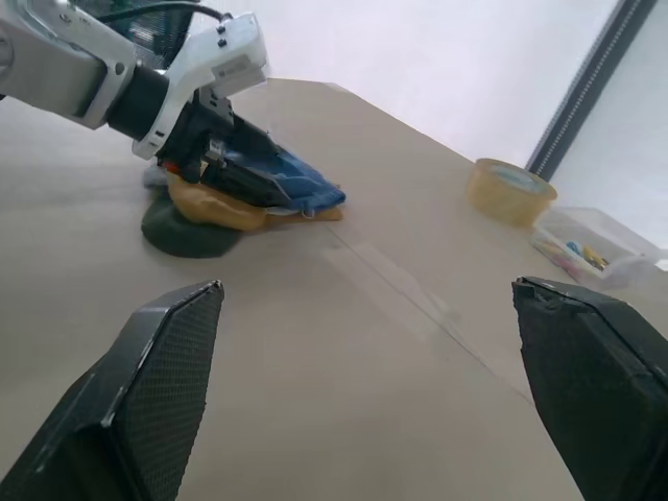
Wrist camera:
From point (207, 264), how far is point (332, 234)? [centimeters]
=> Around 12.8 cm, point to point.
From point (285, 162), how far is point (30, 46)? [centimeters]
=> Around 20.2 cm, point to point.
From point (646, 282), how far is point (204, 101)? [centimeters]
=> Around 52.8 cm, point to point.
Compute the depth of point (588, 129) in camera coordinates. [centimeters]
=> 69.7 cm.
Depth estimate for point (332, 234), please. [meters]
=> Depth: 0.389 m.
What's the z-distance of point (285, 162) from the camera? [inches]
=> Somewhere near 15.0 in.
